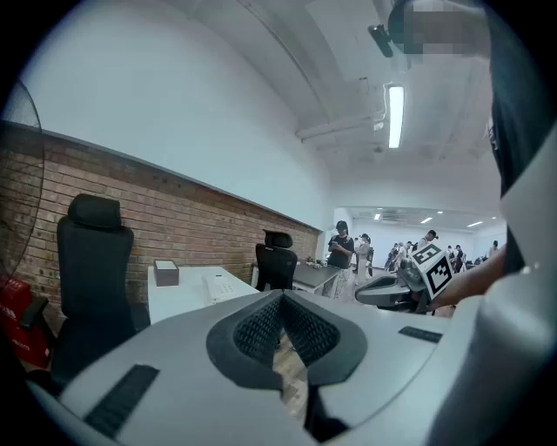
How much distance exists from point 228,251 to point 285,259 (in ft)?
1.93

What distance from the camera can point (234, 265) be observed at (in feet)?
4.40

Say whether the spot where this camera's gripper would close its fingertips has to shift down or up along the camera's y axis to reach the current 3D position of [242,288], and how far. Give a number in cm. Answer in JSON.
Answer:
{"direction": "down", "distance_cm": 37.3}

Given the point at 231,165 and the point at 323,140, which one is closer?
the point at 231,165

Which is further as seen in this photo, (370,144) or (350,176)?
(350,176)

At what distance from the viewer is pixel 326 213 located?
3252 millimetres

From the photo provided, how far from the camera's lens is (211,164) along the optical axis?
0.94 meters

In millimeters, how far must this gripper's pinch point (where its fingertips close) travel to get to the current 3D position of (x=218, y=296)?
633

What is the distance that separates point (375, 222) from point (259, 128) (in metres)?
6.02

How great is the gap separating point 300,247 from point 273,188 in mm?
1416

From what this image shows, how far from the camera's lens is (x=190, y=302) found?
1.608 ft

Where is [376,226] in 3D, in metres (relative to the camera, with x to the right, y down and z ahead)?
(4.289, 0.102, 5.123)

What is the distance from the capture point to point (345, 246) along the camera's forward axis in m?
2.04

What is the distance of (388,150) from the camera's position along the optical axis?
7.933 feet

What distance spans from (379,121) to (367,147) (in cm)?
89.8

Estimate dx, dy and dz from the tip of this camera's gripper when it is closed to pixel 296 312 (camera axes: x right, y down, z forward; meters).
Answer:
(0.003, 0.010, -0.027)

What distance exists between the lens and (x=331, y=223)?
10.432ft

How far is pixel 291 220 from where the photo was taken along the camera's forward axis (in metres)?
2.21

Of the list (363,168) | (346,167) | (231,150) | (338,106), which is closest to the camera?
(231,150)

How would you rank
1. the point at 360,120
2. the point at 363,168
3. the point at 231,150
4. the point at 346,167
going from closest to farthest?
the point at 231,150 < the point at 360,120 < the point at 363,168 < the point at 346,167

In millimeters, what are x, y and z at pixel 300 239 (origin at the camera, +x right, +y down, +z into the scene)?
(395, 300, 2531)

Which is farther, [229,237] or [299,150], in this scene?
[299,150]

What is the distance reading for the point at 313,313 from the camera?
0.07 m

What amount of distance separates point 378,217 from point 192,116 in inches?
260.64

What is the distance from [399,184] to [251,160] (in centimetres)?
329.2

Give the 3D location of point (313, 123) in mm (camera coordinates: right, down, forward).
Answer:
(605, -1830, 2012)

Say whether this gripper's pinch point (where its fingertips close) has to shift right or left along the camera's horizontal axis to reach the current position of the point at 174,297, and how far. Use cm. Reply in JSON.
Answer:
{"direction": "left", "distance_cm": 51.6}
